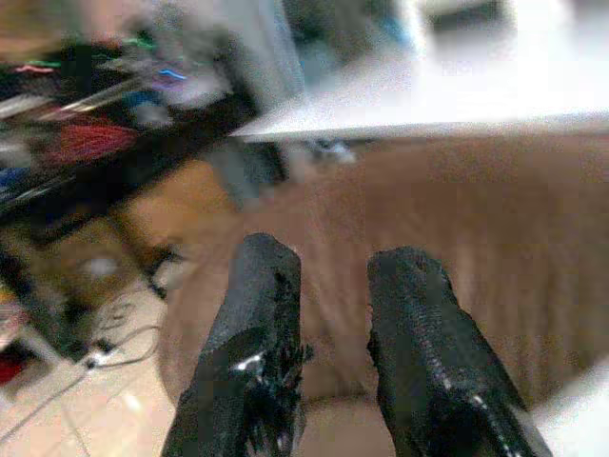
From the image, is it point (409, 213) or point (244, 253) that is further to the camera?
point (409, 213)

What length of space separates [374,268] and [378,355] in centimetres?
2.1

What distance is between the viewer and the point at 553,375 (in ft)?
1.199

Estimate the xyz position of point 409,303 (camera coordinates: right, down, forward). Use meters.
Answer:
(0.019, 0.014, 0.071)

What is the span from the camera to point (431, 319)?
0.067m

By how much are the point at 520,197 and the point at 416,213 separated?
113 millimetres

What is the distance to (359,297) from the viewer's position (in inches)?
20.41

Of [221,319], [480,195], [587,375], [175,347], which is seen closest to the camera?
[221,319]

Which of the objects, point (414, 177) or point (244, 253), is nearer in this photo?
point (244, 253)

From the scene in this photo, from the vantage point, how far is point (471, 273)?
16.62 inches

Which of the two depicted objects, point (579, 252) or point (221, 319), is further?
point (579, 252)

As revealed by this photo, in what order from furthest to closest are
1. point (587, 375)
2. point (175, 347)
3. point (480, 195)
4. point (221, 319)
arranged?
1. point (175, 347)
2. point (480, 195)
3. point (587, 375)
4. point (221, 319)

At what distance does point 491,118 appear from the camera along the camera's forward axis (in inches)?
20.75

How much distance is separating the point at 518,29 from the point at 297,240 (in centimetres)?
78.9

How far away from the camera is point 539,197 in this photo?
0.382 metres

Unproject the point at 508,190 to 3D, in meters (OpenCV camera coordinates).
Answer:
(0.214, -0.038, 0.405)

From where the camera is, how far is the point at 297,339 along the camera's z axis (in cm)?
7.2

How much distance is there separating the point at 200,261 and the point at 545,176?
47.2cm

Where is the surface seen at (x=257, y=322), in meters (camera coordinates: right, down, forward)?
(-0.008, 0.016, 0.065)

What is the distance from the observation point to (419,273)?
0.264 feet

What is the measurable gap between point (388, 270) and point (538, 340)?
0.370m

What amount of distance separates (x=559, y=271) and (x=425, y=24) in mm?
938

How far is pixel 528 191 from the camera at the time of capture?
0.391 meters
